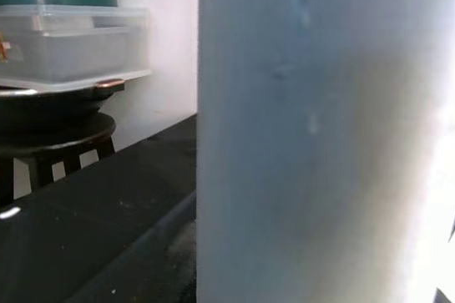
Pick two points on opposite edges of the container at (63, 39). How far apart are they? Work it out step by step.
Actual size ≈ 16.4 cm
Edges: (63, 6), (63, 90)
Apparent size = 90 - 6 = 84 px
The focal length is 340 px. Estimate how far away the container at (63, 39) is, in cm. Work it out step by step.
Distance = focal length × actual size / apparent size = 340 × 16.4 / 84 = 66.4 cm
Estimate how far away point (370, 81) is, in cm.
4.9
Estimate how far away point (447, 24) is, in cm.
5.0
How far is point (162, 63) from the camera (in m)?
0.784
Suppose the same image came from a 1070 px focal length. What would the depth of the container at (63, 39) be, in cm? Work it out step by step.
Distance = focal length × actual size / apparent size = 1070 × 16.4 / 84 = 208.9 cm
